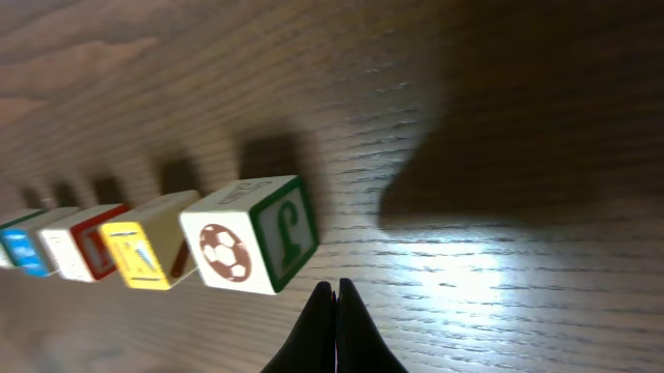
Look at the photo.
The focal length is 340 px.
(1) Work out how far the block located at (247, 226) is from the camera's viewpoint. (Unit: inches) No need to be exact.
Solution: 4
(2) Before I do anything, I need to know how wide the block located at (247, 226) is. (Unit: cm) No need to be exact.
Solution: 4
